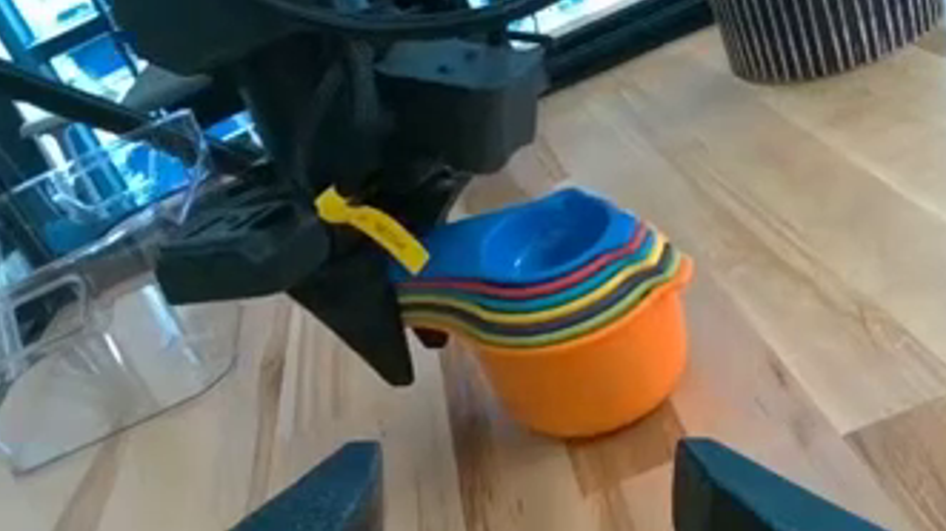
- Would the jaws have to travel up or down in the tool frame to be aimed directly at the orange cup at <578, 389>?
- Down.
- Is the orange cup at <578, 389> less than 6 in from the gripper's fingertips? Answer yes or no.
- No.
